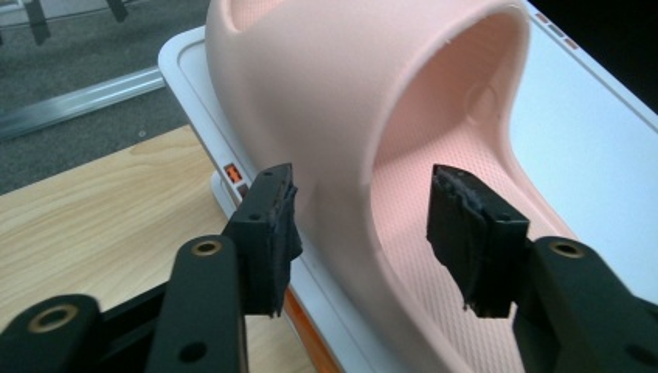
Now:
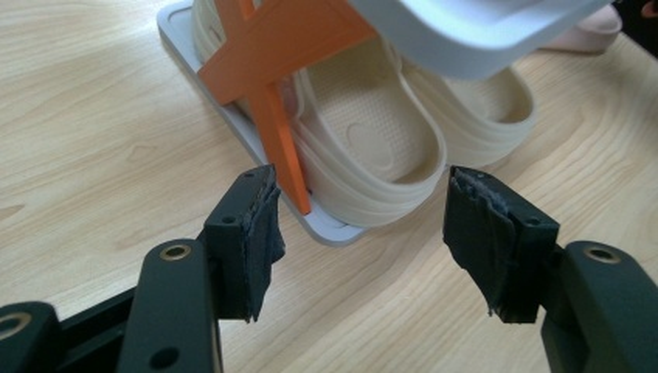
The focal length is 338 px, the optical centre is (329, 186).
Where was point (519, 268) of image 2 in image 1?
on the gripper
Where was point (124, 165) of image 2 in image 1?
hidden
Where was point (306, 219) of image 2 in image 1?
out of view
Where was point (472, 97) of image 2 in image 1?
hidden
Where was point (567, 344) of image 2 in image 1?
on the gripper
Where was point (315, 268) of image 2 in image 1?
out of view
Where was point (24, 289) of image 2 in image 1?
out of view
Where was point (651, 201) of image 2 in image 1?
out of view
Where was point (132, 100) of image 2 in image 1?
hidden
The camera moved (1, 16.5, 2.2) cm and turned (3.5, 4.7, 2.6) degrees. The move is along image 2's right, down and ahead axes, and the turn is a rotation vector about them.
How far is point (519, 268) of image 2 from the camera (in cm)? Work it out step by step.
Same point in image 1: it moves with the camera, so can't triangulate
Depth ≈ 7.4 cm
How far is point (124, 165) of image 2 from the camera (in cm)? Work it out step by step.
Same point in image 1: hidden, so can't triangulate
Depth ≈ 23.1 cm
